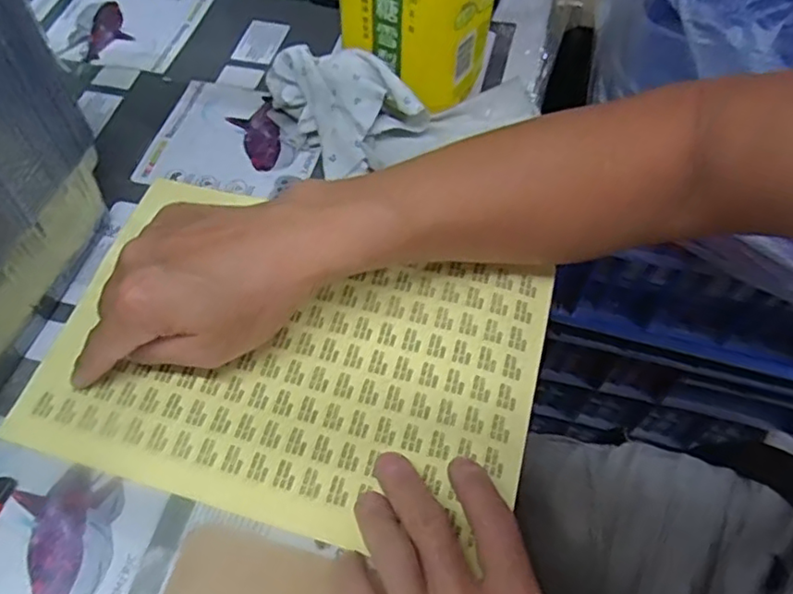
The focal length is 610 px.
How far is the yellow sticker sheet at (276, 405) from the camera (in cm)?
36.7
